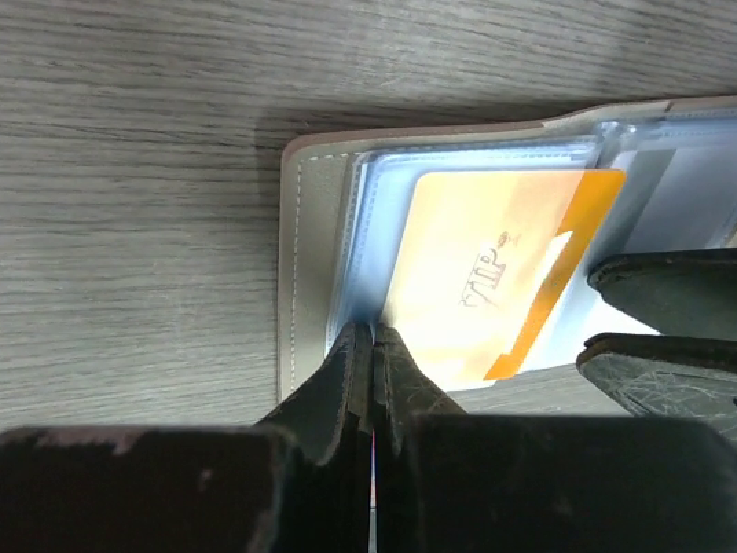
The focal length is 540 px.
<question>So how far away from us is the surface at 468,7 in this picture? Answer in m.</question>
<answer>0.103</answer>
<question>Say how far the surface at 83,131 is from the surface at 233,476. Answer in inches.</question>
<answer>3.3</answer>
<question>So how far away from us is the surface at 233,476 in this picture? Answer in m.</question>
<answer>0.032</answer>
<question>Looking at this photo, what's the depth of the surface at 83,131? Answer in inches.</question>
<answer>3.7</answer>
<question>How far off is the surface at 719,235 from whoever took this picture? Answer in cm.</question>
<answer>17.1</answer>
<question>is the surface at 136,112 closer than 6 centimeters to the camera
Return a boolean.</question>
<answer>false</answer>
